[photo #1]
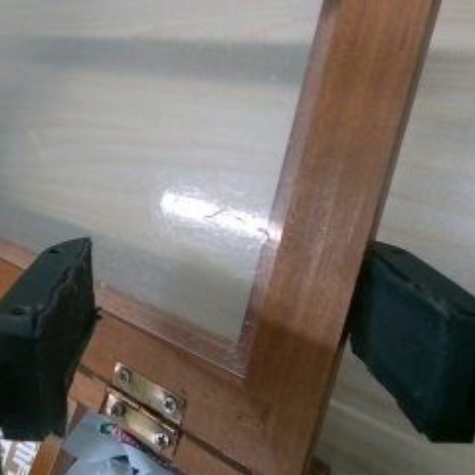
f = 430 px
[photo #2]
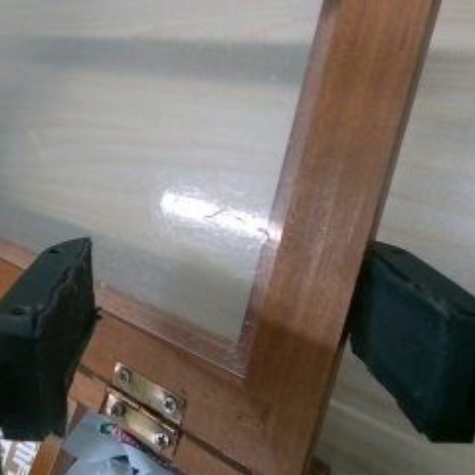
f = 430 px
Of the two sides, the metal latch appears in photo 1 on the left.
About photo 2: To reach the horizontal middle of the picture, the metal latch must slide right.
